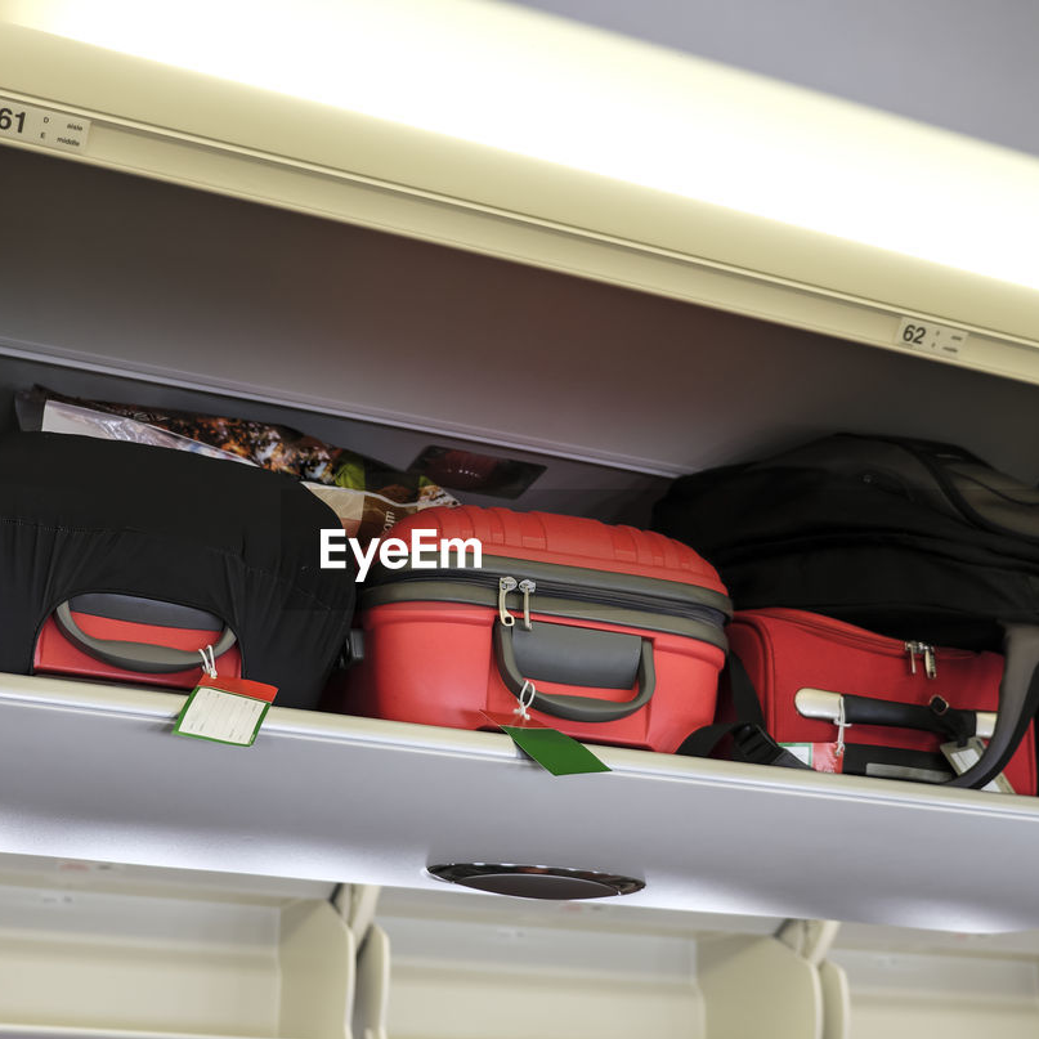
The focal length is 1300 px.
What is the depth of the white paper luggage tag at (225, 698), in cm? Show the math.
Endpoints: (212, 648), (182, 735)
Actual size ~ 9.2 cm
Size in the image = sqrt((212 - 182)**2 + (735 - 648)**2) = 92 px
Distance from the camera = focal length * actual size / size in the image = 1300 * 9.2 / 92 = 130.0 cm
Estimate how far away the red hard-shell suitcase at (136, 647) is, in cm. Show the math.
Endpoints: (39, 630), (240, 653)
Actual size ~ 21.3 cm
Size in the image = sqrt((240 - 39)**2 + (653 - 630)**2) = 202 px
Distance from the camera = focal length * actual size / size in the image = 1300 * 21.3 / 202 = 137.1 cm
